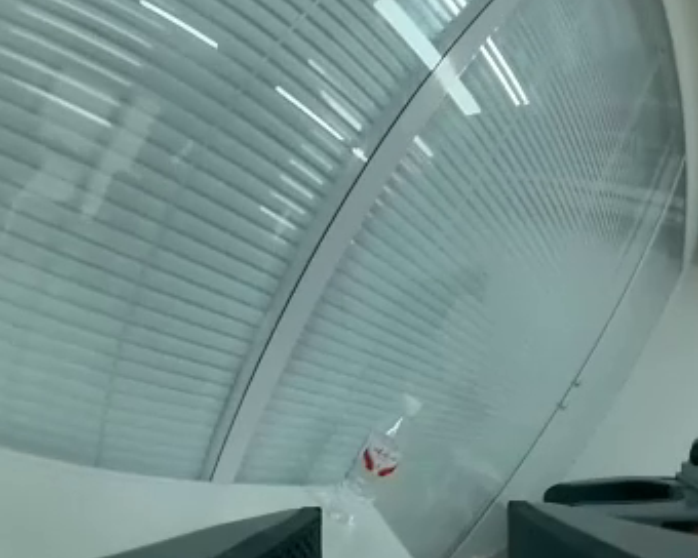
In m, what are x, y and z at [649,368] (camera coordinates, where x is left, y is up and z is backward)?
(-1.924, -0.469, -1.369)

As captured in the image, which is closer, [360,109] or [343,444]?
[360,109]

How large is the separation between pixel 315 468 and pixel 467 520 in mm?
864

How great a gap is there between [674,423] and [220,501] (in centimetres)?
232.5

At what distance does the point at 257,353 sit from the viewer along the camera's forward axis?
382mm

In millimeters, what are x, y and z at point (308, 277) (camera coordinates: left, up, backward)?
(48, 2, -381)

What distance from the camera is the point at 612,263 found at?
33.14 inches

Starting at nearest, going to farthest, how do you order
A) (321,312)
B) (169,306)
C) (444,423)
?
1. (169,306)
2. (321,312)
3. (444,423)

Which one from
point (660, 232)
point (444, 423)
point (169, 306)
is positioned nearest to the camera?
point (169, 306)

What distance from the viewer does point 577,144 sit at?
1.962 ft

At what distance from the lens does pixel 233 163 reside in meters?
0.346

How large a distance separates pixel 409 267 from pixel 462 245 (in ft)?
0.386

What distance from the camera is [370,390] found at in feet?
1.685

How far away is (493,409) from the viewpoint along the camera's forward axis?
0.723 meters

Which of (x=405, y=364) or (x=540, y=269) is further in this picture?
(x=540, y=269)

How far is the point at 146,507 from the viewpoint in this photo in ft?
0.928

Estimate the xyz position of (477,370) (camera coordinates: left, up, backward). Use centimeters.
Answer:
(-29.1, -20.2, -64.1)

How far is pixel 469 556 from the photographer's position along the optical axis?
3.280ft

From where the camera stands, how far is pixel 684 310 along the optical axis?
4.485 feet

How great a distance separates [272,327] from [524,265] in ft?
1.774

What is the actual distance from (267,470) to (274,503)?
65mm

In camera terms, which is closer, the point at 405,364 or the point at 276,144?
the point at 276,144

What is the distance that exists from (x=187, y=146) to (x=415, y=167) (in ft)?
0.957
